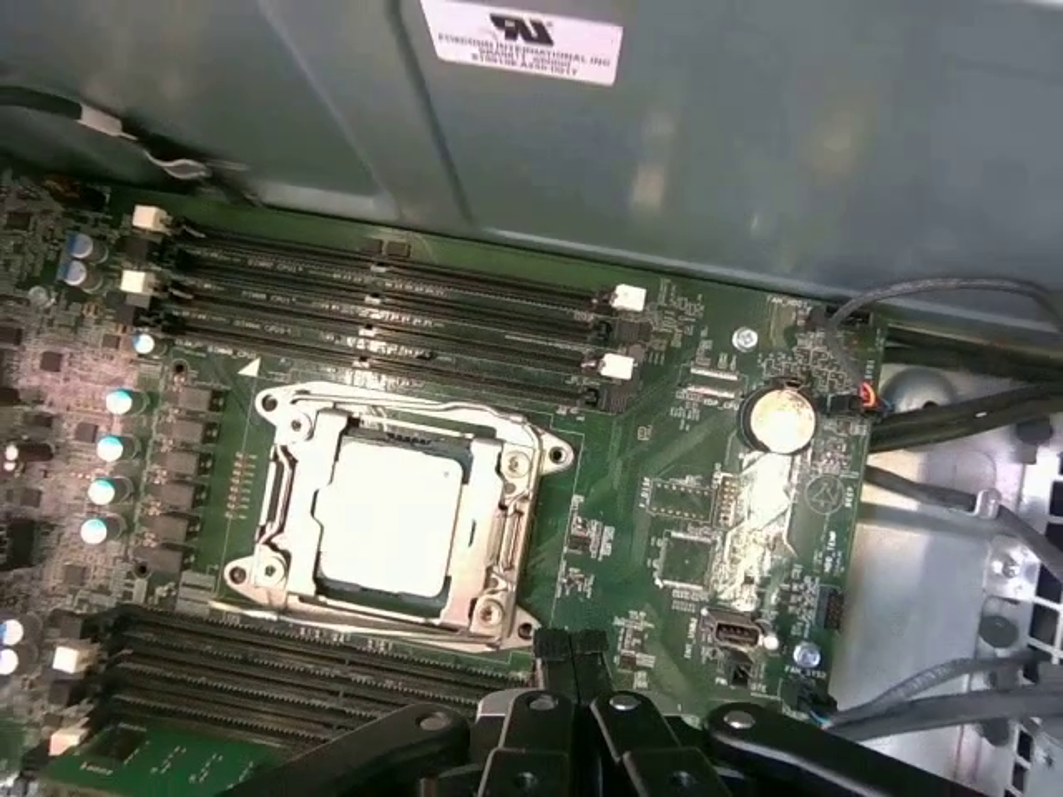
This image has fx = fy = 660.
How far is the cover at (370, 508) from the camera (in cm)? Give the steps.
Real span ≈ 8.2 cm
Opposite edges: (267, 491), (527, 536)
Apparent span = √((527 - 267)² + (536 - 491)²) = 264 px
Distance from the camera = focal length · real span / apparent span = 660 · 8.2 / 264 = 20.5 cm
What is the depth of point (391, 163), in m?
0.165
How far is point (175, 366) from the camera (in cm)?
21.3
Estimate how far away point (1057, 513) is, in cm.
20.7
